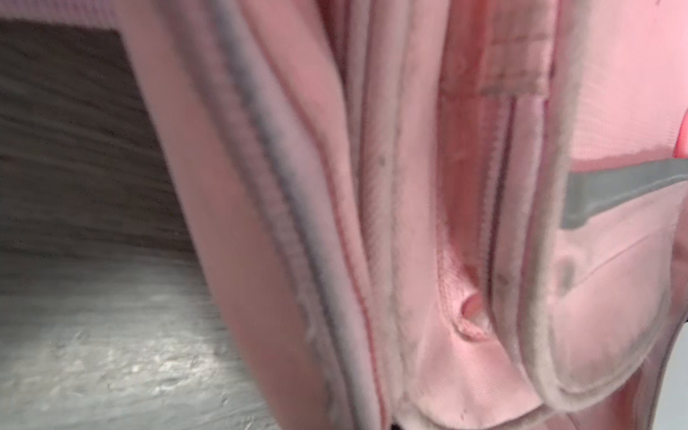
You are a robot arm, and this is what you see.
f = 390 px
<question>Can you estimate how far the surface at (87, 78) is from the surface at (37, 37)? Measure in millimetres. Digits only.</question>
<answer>9</answer>
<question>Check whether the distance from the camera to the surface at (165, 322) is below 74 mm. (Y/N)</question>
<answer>N.</answer>
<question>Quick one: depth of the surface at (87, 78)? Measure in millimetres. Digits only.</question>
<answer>84</answer>
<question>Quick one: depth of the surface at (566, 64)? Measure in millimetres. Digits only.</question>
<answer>71</answer>
